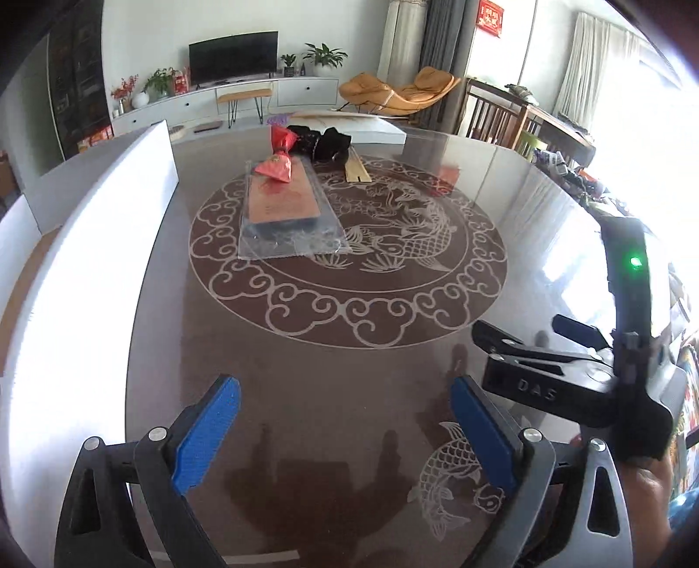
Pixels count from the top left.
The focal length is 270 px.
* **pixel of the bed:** bed not found
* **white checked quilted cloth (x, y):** not found
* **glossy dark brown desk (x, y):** column 340, row 363
